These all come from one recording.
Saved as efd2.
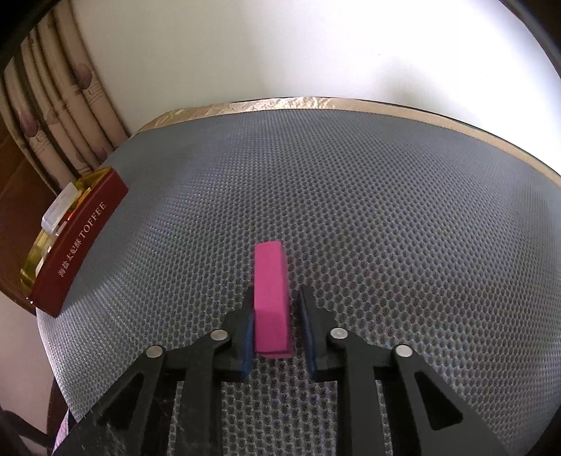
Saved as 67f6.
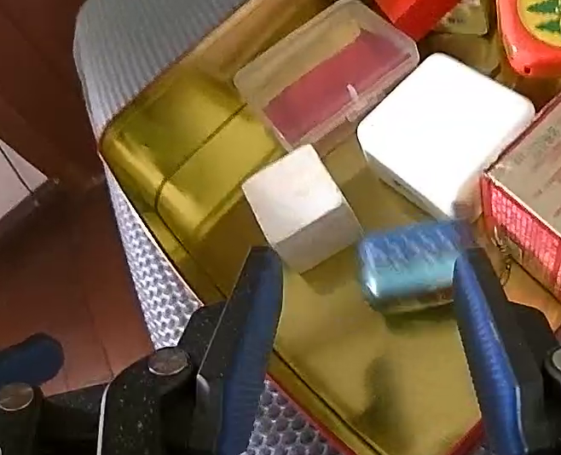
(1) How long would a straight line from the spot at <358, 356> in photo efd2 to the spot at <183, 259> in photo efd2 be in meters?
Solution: 0.170 m
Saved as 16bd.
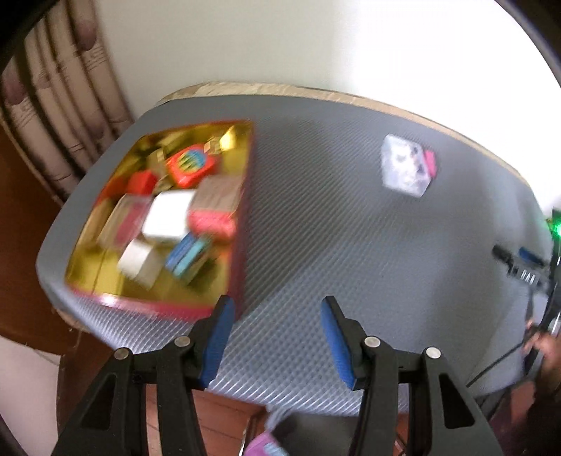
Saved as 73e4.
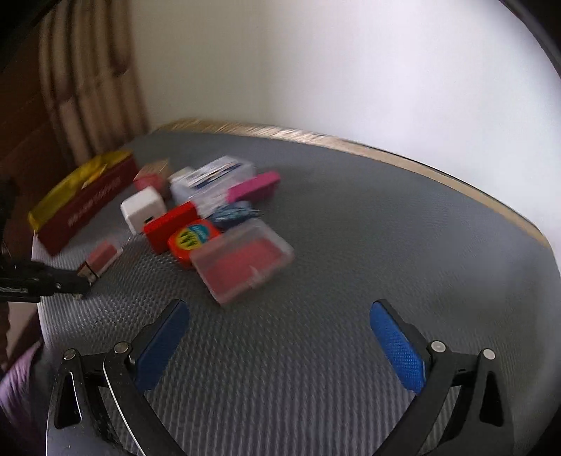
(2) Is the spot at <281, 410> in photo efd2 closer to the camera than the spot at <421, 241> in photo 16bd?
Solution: Yes
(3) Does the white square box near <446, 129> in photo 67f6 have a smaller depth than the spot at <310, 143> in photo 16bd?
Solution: Yes
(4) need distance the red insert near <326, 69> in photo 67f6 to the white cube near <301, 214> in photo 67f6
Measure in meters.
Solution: 0.075 m
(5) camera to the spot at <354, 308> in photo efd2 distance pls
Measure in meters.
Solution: 0.133 m
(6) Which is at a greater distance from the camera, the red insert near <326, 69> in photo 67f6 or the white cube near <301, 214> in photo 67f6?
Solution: The red insert
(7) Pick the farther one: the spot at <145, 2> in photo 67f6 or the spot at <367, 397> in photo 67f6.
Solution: The spot at <145, 2> in photo 67f6
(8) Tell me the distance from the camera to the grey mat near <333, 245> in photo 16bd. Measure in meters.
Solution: 0.193 m
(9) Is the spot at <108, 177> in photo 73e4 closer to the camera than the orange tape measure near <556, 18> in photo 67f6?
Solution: No
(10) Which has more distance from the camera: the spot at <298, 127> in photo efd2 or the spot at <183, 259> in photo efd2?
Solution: The spot at <298, 127> in photo efd2
